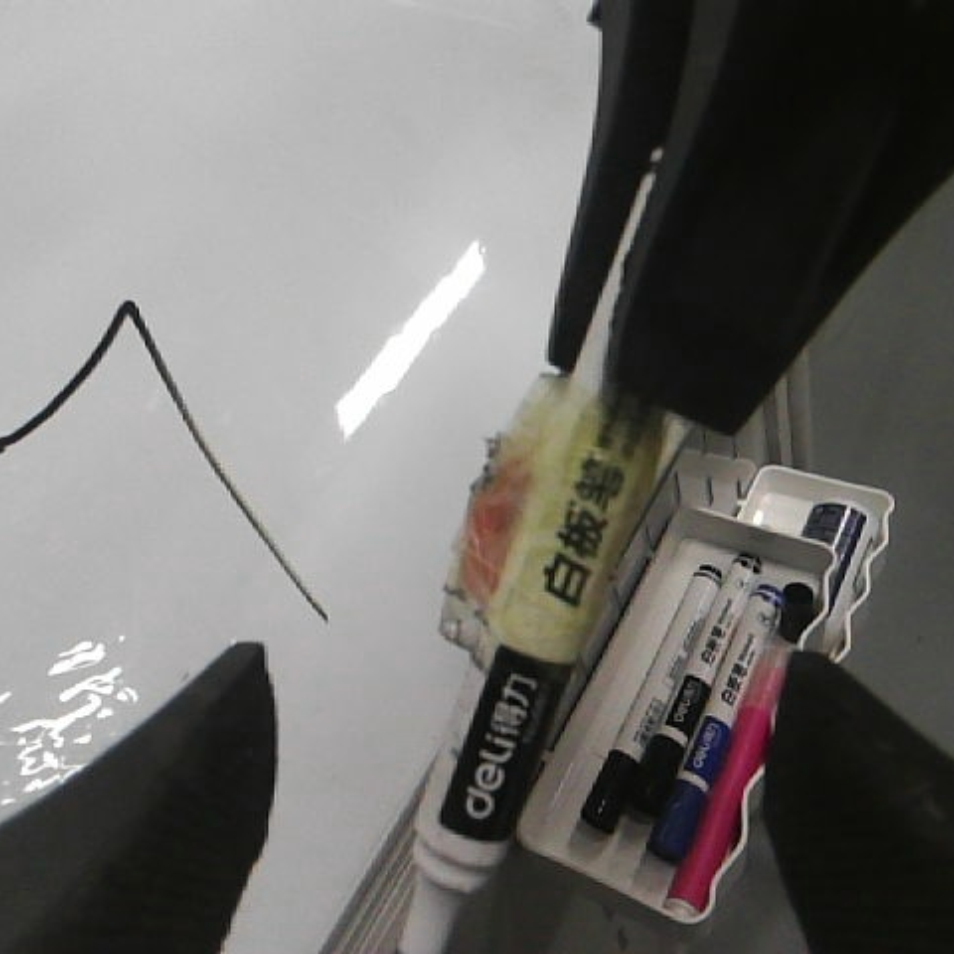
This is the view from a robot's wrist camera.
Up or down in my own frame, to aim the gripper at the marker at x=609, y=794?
The gripper should go down.
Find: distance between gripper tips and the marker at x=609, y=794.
About 34.4 cm from the marker at x=609, y=794.
